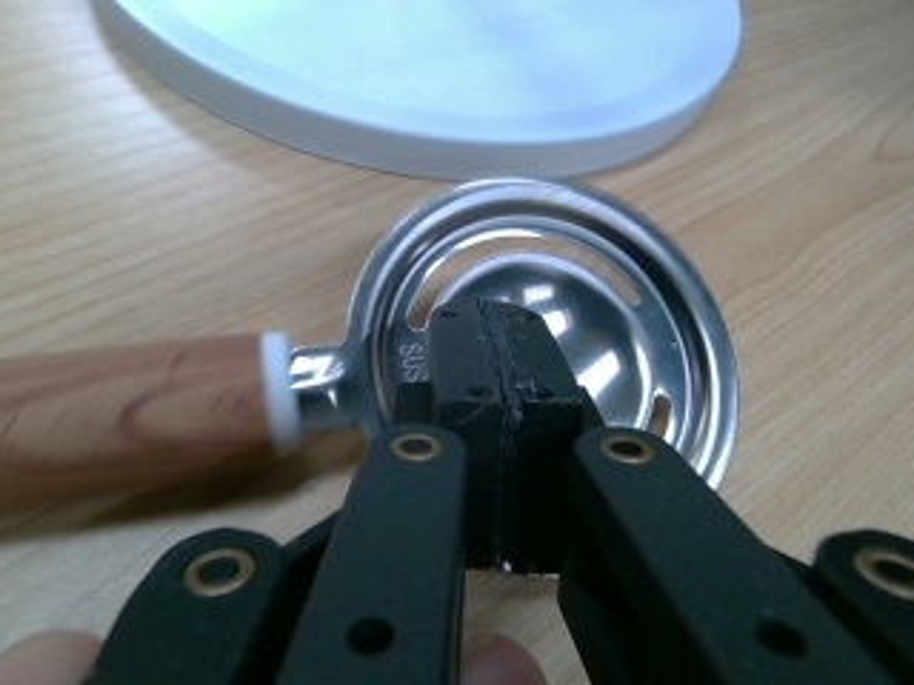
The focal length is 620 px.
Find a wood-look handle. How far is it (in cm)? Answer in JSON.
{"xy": [18, 429], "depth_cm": 8.7}
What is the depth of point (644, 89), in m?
0.169
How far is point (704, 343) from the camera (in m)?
0.107
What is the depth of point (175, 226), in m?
0.130
